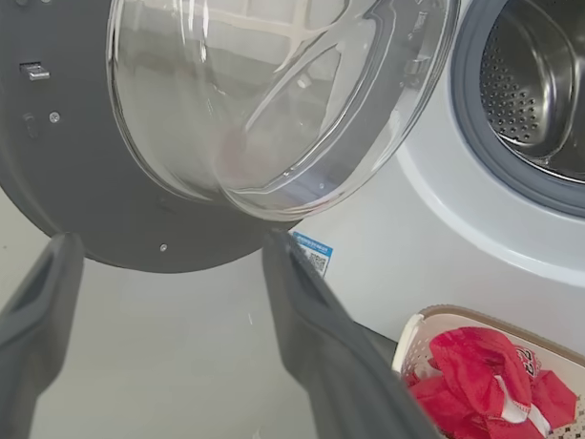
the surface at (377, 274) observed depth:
0.811 m.
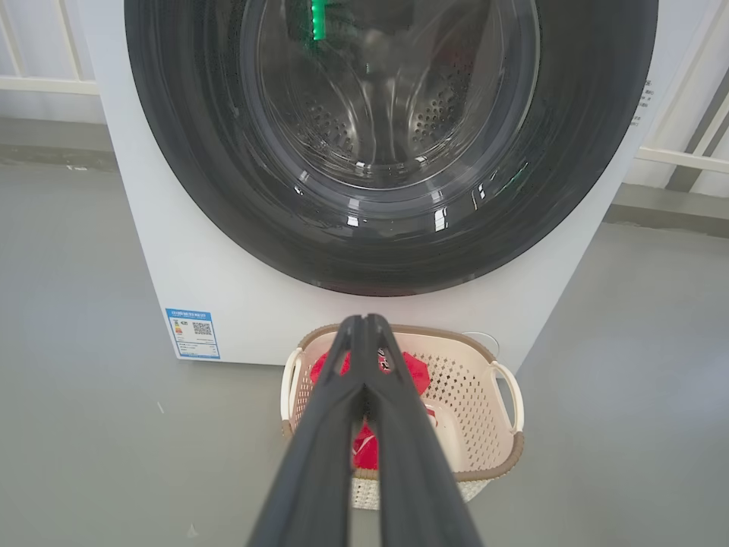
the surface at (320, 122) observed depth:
0.452 m.
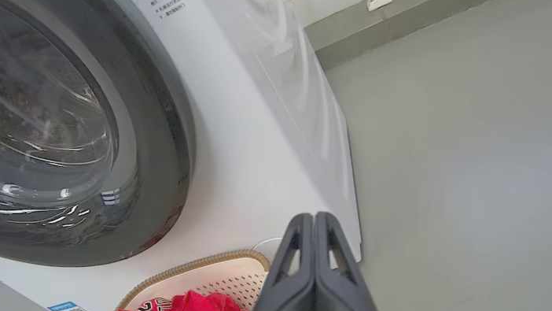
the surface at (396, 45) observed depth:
1.188 m.
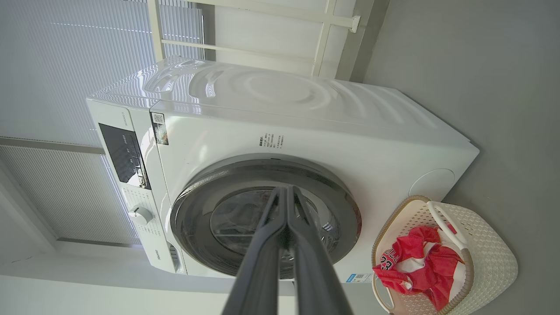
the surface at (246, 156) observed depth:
0.452 m.
